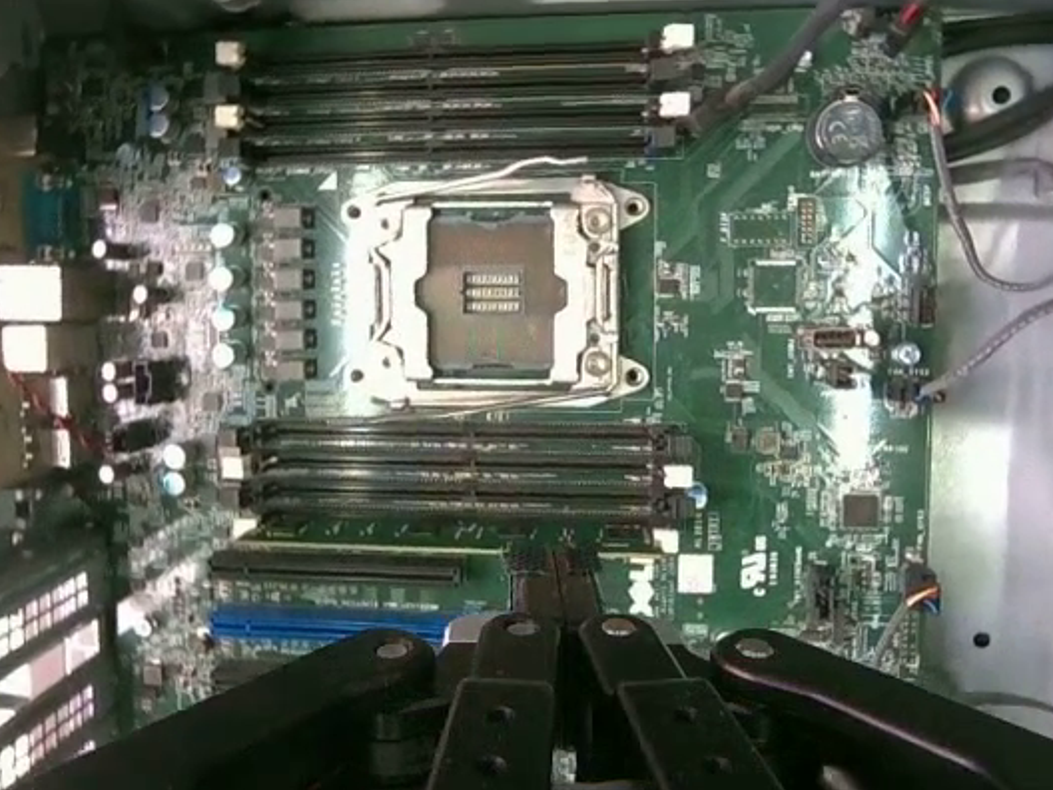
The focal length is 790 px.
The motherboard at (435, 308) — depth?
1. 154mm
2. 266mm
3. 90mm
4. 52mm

2.

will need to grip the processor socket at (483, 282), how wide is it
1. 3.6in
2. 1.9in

1.

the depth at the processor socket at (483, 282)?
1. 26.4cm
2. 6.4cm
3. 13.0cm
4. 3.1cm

1.

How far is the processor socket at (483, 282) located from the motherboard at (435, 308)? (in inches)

0.7in

